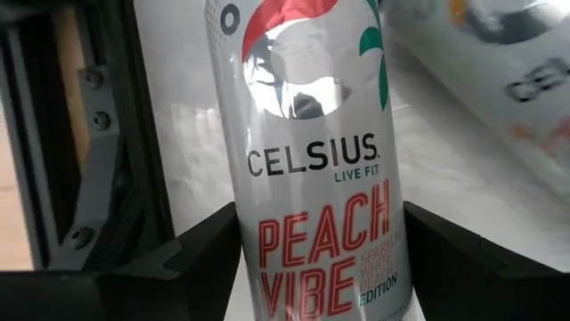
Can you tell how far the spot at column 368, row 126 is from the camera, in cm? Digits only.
8.2

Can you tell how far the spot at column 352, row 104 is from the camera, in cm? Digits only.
8.0

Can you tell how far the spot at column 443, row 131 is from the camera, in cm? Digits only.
14.0

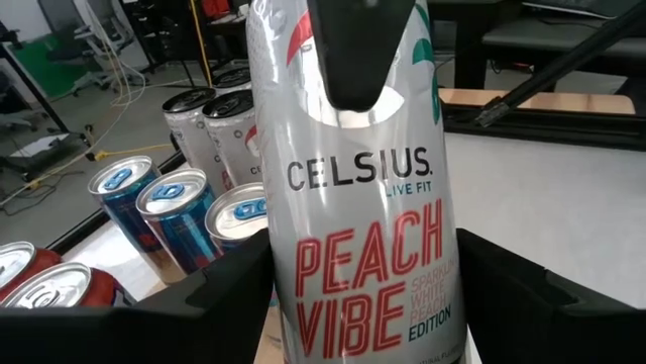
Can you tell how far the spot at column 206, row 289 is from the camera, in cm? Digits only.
6.5

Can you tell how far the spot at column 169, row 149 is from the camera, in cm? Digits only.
281.2

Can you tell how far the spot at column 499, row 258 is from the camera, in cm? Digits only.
8.1

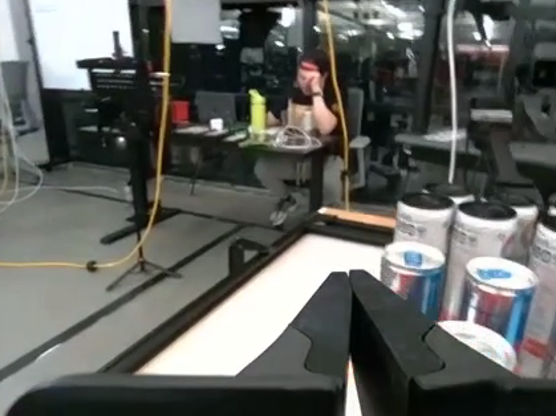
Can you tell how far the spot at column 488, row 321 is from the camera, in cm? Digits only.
32.2

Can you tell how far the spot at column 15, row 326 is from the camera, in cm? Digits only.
218.6

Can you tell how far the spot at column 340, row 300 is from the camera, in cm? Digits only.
8.5

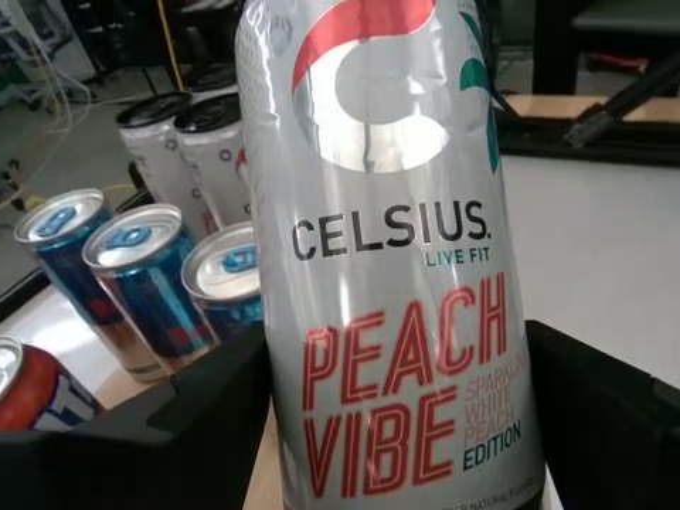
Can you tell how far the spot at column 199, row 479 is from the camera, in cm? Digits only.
6.5

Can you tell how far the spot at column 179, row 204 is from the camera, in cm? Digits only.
33.3

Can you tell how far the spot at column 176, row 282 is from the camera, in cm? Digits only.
23.3

